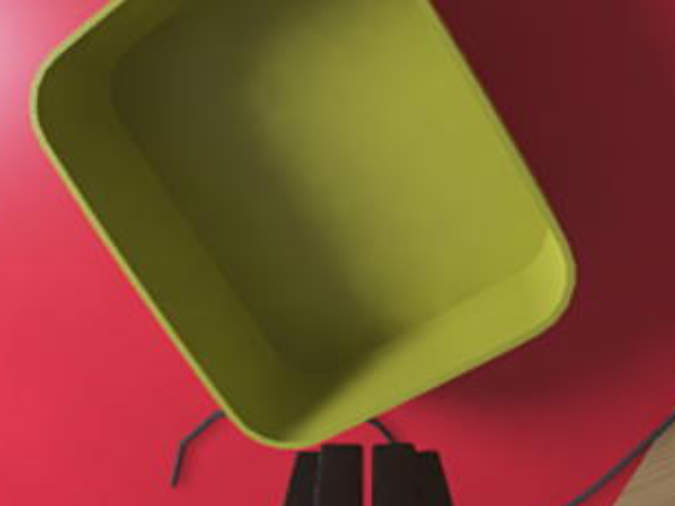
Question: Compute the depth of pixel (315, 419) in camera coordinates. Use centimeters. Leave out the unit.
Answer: 24.2

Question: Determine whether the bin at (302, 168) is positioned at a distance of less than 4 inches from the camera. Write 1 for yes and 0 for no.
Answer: 0

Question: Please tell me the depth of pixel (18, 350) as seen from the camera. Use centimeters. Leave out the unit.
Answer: 30.5

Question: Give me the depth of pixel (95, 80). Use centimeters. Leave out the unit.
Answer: 24.5

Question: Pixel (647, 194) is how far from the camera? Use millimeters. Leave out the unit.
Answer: 241

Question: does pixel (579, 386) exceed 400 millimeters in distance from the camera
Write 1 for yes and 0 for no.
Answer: 0

